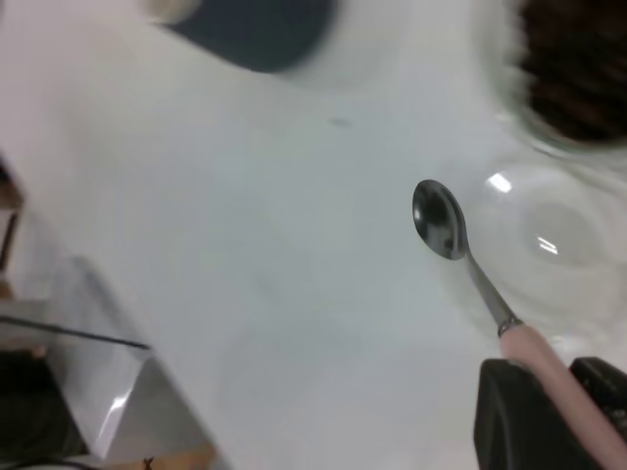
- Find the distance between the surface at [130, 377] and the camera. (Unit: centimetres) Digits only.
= 116.3
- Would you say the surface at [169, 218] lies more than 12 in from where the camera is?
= yes
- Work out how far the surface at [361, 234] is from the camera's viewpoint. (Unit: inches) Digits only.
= 13.4
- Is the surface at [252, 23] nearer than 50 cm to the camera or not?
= yes
